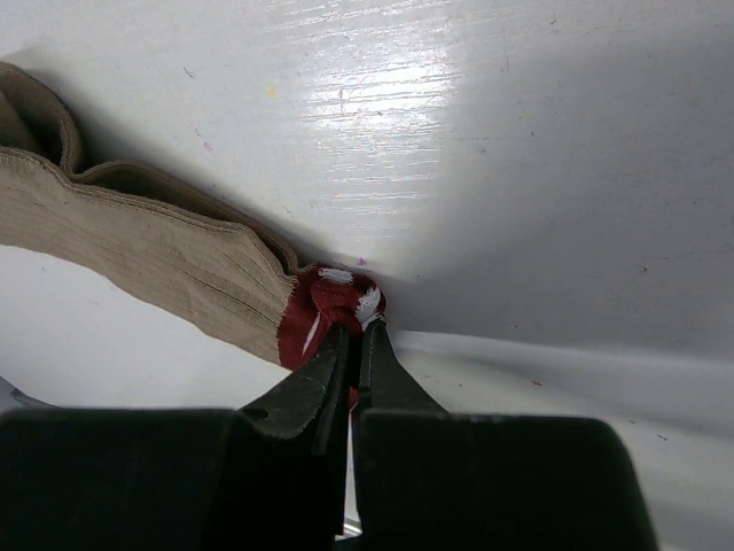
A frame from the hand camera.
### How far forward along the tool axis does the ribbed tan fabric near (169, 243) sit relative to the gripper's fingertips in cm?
2.6

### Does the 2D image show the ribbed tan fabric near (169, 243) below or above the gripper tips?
above

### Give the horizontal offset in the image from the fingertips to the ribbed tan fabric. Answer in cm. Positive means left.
6.7

